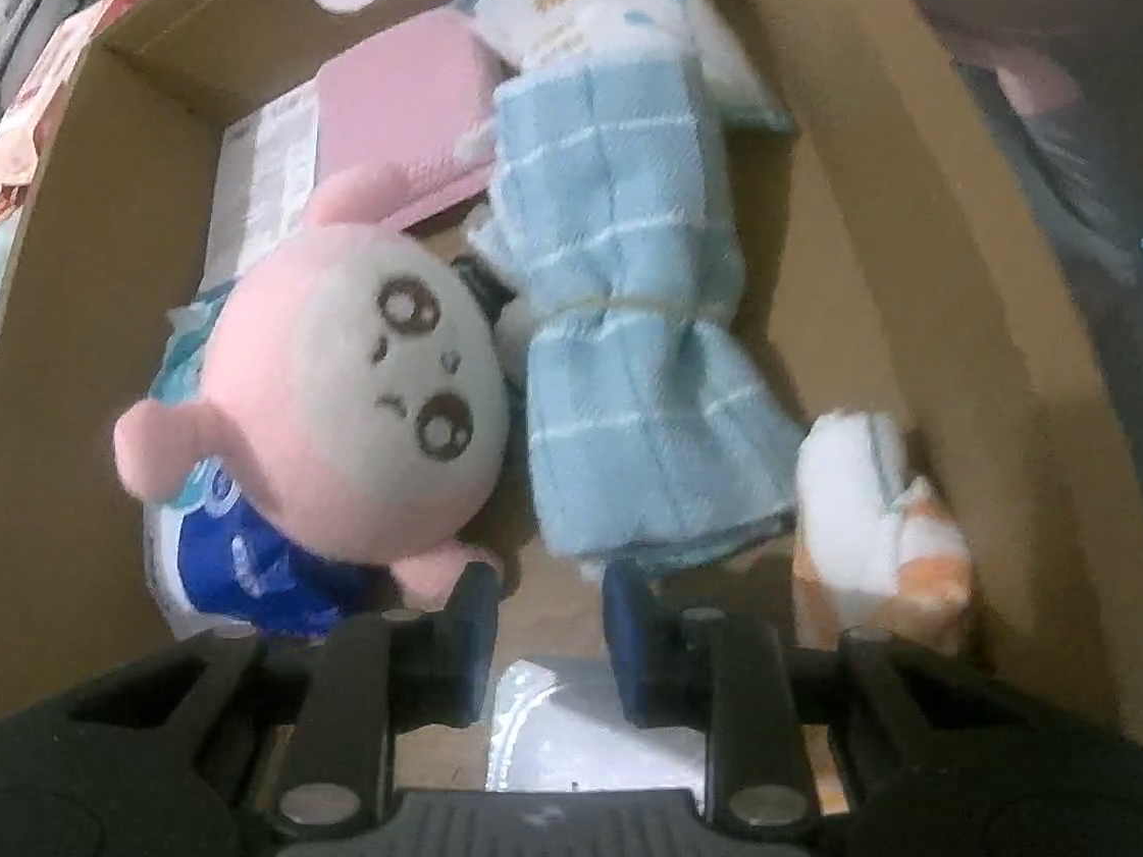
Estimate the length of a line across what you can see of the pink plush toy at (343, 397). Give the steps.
Real size ≈ 8.3 cm
Edge pixels: (228, 299), (477, 512)
Apparent size = √((477 - 228)² + (512 - 299)²) = 328 px
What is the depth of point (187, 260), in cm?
30.4
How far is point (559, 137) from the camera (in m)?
0.193
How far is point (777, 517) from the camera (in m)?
0.172
